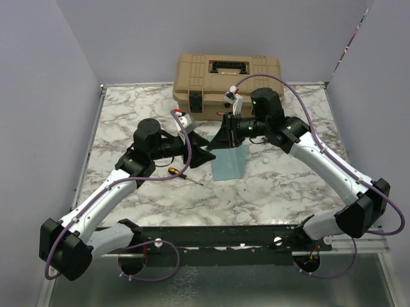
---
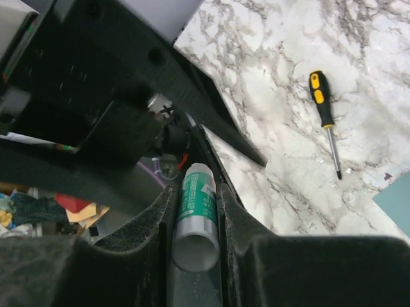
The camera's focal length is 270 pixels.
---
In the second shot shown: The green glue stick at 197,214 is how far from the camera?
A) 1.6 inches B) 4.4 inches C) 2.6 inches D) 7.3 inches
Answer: B
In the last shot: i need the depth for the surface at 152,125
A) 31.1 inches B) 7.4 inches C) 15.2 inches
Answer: B
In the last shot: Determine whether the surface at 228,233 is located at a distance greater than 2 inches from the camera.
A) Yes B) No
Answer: A
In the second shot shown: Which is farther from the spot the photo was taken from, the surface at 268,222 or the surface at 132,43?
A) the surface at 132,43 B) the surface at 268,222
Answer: B
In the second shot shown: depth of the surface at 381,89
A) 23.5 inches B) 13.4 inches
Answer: B
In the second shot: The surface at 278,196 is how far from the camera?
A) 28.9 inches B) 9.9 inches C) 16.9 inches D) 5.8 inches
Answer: C
